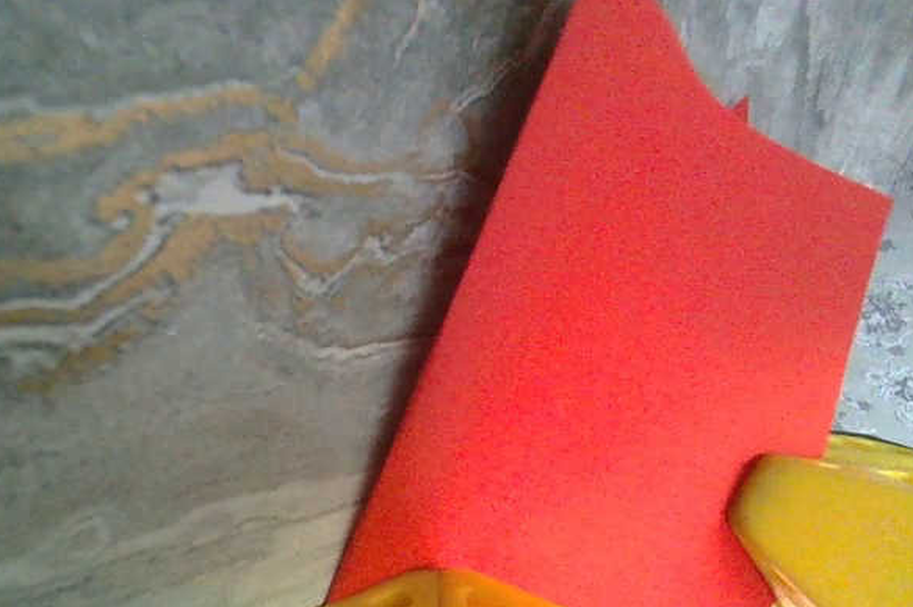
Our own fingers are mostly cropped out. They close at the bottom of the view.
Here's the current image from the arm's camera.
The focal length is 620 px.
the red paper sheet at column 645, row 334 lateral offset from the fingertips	right by 31 mm
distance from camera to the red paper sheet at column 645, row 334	91 mm
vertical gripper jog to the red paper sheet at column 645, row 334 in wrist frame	up by 38 mm
